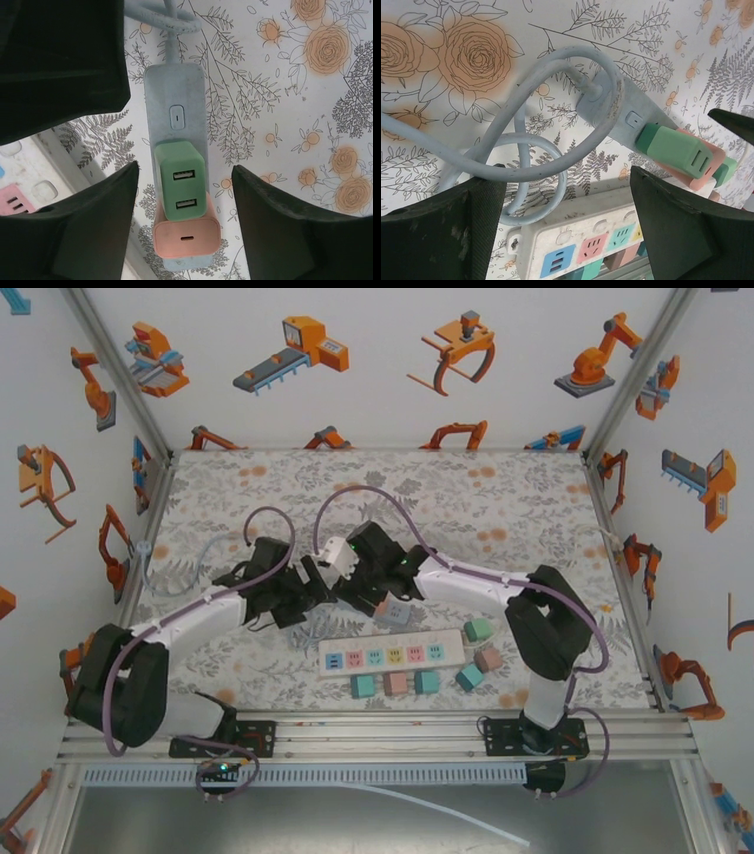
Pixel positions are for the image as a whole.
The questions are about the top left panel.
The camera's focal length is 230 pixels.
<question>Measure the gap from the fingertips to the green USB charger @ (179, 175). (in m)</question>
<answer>0.019 metres</answer>
